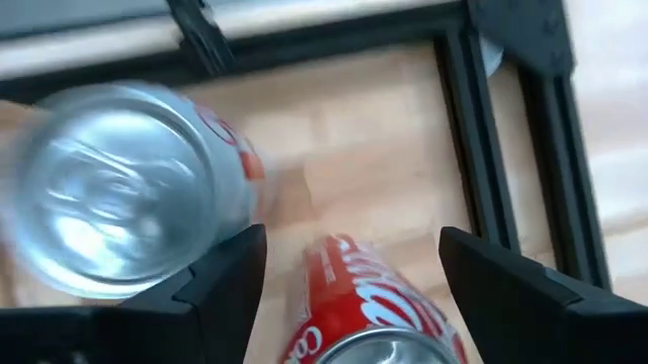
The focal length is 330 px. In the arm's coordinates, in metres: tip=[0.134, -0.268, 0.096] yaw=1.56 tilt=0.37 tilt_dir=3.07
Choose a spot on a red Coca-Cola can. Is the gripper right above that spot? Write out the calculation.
Red Coca-Cola can: at (362, 319)
Going straight down, the gripper lands at: (342, 212)
Gap right in the picture: about -0.002 m
Gap up in the picture: about -0.021 m
Picture right, in the arm's axes = (cos(yaw), sin(yaw)) = (cos(1.56), sin(1.56)) = (0.011, 1.000)
Picture up, in the arm's axes = (-sin(yaw), cos(yaw)) = (-1.000, 0.011)
Move = gap right * picture right + gap up * picture up = -0.002 * (0.011, 1.000) + (-0.021) * (-1.000, 0.011) = (0.021, -0.002) m
New position = tip + move = (0.134, -0.268) + (0.021, -0.002) = (0.155, -0.270) m
Distance to move = sqrt(0.021^2 + (-0.002)^2) = 0.021 m
Lined up (within 0.02 m)? 0.021 >= 0.02, so no
